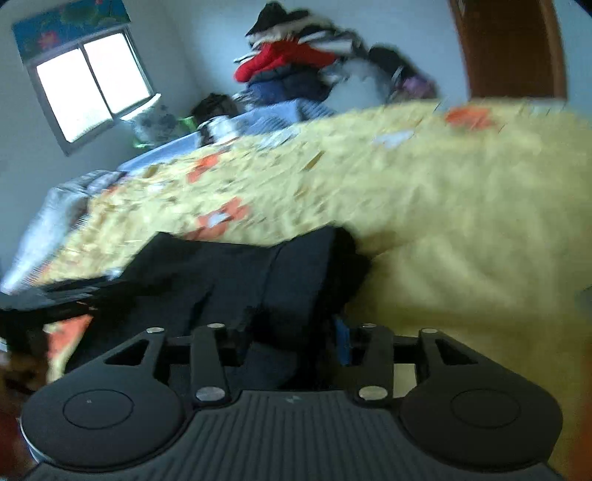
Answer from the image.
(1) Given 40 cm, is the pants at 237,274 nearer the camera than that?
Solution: Yes.
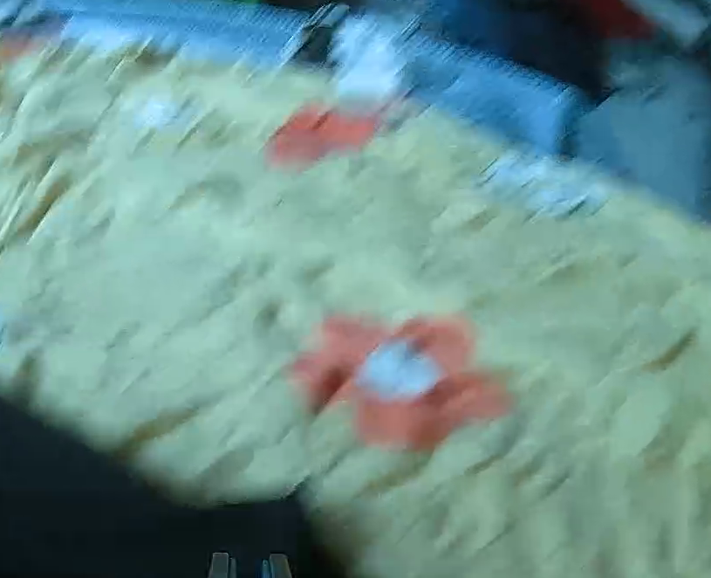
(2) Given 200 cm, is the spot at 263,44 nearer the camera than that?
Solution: Yes.
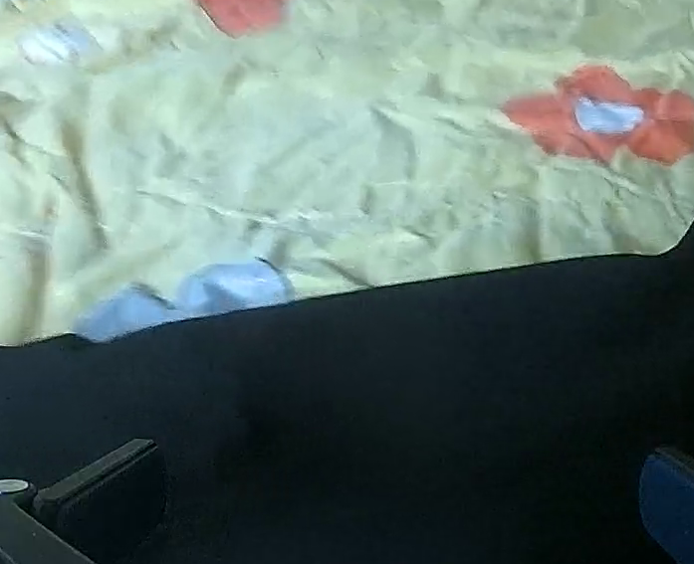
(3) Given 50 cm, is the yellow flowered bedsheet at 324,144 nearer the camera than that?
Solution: Yes.
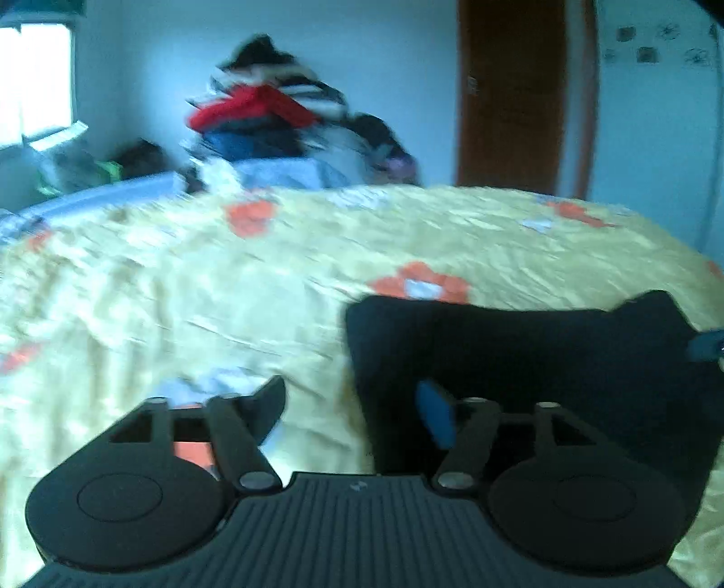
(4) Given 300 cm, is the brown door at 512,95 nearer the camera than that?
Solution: Yes.
